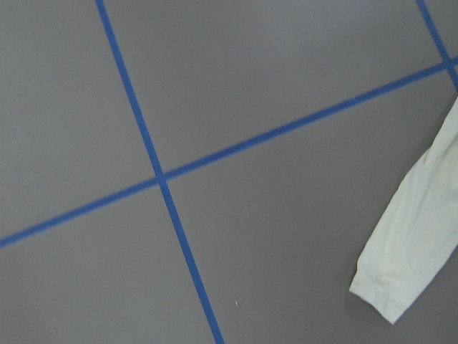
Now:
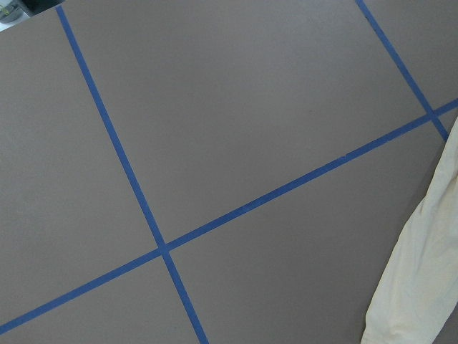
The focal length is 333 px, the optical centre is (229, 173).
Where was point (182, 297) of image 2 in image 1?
[177, 227]
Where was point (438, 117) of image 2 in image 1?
[454, 66]
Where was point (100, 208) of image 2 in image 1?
[99, 132]
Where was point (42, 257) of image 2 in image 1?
[37, 177]
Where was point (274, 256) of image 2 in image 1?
[272, 194]
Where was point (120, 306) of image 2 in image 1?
[114, 230]
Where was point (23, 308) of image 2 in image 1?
[17, 225]
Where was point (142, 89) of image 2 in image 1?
[149, 13]
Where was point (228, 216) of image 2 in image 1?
[229, 150]
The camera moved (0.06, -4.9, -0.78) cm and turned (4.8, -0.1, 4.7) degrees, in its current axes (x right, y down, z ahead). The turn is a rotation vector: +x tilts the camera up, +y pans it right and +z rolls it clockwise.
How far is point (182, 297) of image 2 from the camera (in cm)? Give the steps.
Same point in image 1: (177, 227)
Lens distortion: small
With the camera's turn undone = (177, 227) rotated by (-4.8, 0.1, -4.7) degrees = (183, 260)
Parallax in y = 260 − 297 = -37 px
Pixels from centre = 260 − 173 = 87 px
Depth = (focal length × move down − pixels from centre × move ahead) ÷ parallax = (333 × (-4.9) − 87 × (-0.78)) ÷ (-37) = (-1631.7 − (-67.86)) ÷ (-37) = -1563.84 ÷ (-37) = 42.3 cm
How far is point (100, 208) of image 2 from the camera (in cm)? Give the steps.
Same point in image 1: (99, 132)
Lens distortion: small
With the camera's turn undone = (99, 132) rotated by (-4.8, 0.1, -4.7) degrees = (99, 171)
Parallax in y = 171 − 208 = -37 px
Pixels from centre = 171 − 173 = -2 px
Depth = (focal length × move down − pixels from centre × move ahead) ÷ parallax = (333 × (-4.9) − (-2) × (-0.78)) ÷ (-37) = (-1631.7 − 1.56) ÷ (-37) = -1633.26 ÷ (-37) = 44.1 cm
